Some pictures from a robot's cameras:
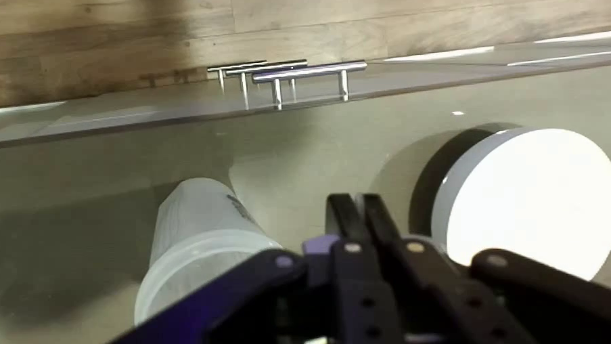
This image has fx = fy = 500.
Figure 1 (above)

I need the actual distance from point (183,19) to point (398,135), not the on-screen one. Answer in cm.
95.0 centimetres

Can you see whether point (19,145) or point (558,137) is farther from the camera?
point (558,137)

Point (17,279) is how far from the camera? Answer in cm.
37.8 centimetres

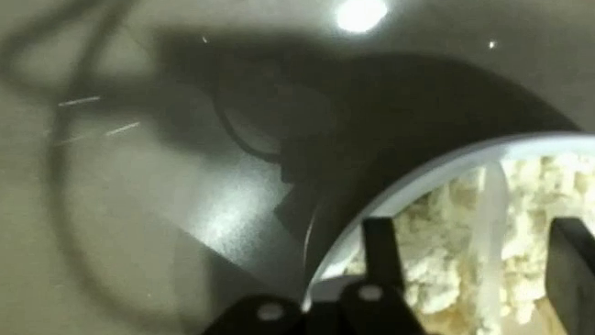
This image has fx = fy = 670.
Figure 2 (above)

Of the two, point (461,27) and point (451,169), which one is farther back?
point (461,27)

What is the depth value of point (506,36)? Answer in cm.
24.1 centimetres

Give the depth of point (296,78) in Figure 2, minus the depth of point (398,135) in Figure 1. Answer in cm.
-20.5 centimetres

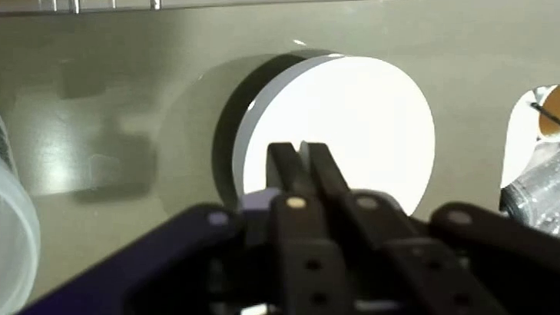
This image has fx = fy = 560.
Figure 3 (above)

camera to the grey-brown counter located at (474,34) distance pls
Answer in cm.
54.5 centimetres

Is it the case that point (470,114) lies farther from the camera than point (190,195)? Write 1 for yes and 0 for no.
1

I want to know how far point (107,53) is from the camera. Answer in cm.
39.3 centimetres

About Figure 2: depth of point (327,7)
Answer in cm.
24.3 centimetres

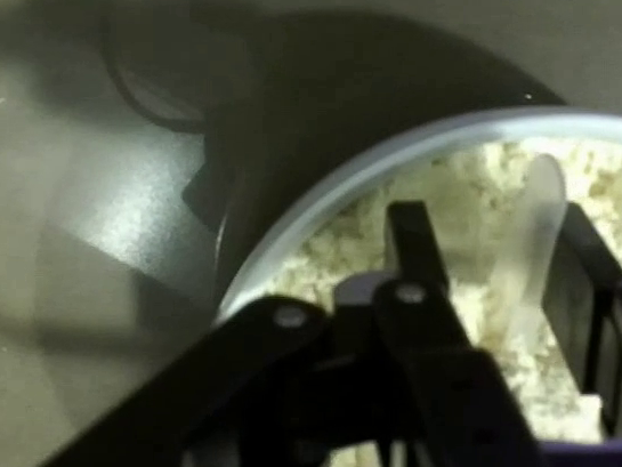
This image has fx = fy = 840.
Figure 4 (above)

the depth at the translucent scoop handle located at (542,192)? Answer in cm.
18.1 centimetres

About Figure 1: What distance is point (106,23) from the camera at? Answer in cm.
118.9 centimetres

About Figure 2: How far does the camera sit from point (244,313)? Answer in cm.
11.9 centimetres

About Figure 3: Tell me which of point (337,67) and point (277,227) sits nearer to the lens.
point (277,227)

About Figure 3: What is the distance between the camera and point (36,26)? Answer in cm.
36.5 centimetres

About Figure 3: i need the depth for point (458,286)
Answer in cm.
9.8 centimetres

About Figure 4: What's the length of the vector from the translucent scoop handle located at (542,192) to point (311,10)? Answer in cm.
8.6 centimetres

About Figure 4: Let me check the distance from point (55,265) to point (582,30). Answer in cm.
16.5 centimetres

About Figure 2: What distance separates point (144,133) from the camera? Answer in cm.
25.4 centimetres

